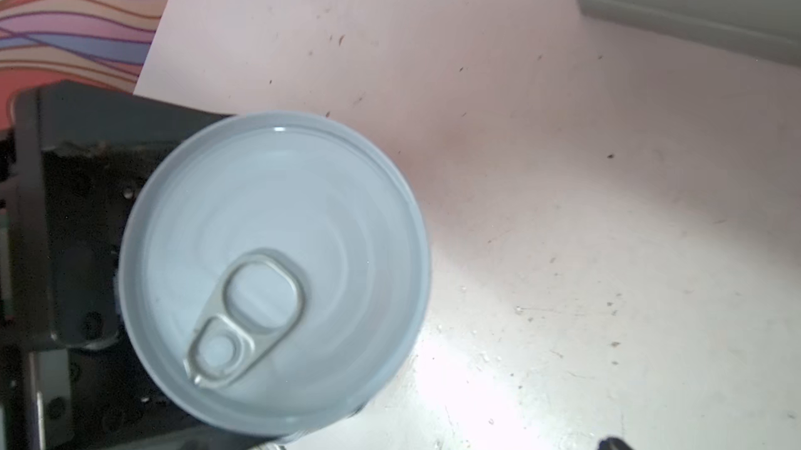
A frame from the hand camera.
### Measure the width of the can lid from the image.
7.5 centimeters

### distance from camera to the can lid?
10.7 centimeters

